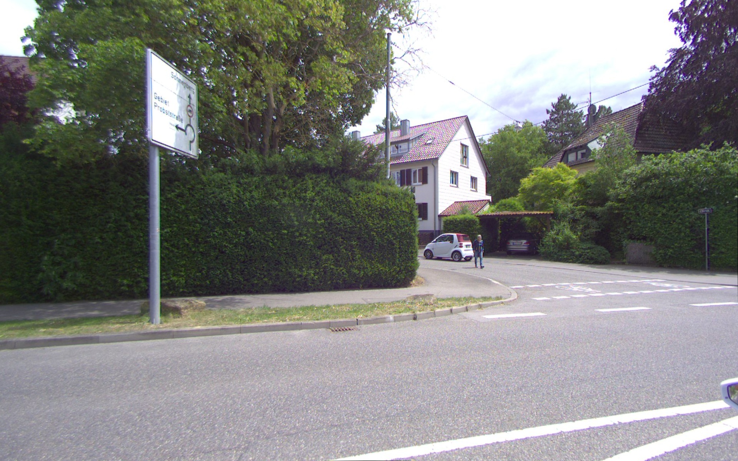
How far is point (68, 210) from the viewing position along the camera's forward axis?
356 inches

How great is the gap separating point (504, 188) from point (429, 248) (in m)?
36.3

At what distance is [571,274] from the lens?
14957mm

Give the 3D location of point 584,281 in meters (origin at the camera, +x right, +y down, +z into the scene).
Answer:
(7.38, 1.61, 13.14)

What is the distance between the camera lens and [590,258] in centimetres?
2010

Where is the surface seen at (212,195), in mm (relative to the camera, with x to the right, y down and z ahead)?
(-4225, -954, 10029)

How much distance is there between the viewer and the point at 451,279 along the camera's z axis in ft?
43.0

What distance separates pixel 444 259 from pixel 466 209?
8.20 m

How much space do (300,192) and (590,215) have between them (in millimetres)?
21917

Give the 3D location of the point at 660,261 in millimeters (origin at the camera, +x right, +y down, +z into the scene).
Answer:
(14349, 1347, 18782)

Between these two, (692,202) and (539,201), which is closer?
(692,202)

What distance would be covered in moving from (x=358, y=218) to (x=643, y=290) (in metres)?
8.80

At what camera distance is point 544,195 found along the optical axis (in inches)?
973

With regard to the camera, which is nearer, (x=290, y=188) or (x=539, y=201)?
(x=290, y=188)

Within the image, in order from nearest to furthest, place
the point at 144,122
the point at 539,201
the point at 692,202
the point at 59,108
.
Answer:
the point at 144,122 < the point at 59,108 < the point at 692,202 < the point at 539,201

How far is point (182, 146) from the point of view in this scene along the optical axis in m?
7.47

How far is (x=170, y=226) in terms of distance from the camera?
9736 millimetres

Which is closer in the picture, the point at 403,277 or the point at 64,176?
the point at 64,176

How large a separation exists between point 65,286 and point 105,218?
1.74 metres

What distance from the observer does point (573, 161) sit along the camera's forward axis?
29885 millimetres

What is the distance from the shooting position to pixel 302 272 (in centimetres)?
1062

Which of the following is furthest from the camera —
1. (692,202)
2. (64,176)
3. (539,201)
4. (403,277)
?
(539,201)

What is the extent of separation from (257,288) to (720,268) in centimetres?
2019
